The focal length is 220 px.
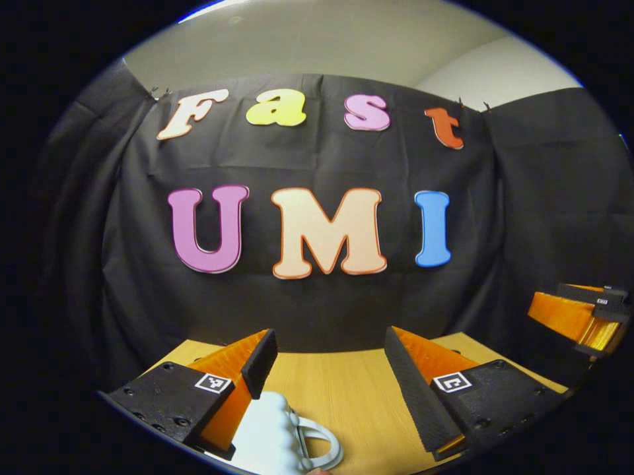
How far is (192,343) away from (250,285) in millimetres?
417

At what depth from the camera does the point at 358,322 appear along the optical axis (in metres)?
0.684

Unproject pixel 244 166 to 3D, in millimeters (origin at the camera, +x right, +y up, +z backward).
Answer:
(-255, 277, -662)

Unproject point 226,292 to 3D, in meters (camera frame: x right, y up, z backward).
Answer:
(-0.316, -0.214, -0.664)

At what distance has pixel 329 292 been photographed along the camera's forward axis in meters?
0.677

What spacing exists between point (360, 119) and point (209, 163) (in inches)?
23.36

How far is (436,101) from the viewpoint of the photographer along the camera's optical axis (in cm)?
71.2

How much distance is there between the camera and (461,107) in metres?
0.754

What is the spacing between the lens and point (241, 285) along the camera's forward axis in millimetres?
665

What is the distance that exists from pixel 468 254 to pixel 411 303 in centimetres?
35.0

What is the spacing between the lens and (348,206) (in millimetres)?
672

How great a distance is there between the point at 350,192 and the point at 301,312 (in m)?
0.485

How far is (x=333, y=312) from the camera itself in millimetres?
680

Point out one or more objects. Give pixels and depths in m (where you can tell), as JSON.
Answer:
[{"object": "white suitcase", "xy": [271, 432]}, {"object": "wooden tabletop", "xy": [347, 395], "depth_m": 0.402}]

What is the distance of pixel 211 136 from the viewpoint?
2.149ft
